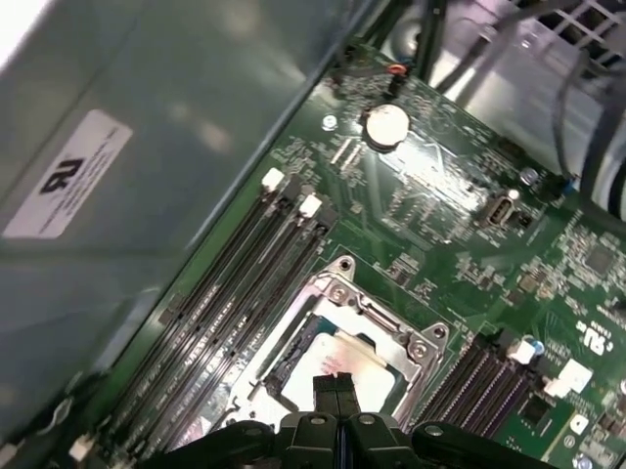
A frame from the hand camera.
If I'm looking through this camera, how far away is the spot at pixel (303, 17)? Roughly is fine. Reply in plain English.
The depth is 13 centimeters.
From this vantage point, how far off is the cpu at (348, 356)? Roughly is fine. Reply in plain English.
The cpu at (348, 356) sits about 18 centimeters away.
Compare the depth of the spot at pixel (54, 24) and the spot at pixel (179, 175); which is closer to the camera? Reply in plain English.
The spot at pixel (54, 24), by the look of it.
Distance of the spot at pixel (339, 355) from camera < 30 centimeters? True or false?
true
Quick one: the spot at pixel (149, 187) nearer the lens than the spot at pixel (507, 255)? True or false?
true
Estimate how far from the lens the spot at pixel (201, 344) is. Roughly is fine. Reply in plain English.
It's roughly 19 centimeters from the lens.
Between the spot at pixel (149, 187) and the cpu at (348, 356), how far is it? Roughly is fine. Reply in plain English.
They're about 12 centimeters apart.
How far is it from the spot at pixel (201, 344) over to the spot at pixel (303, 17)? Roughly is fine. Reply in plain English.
I get 15 centimeters.
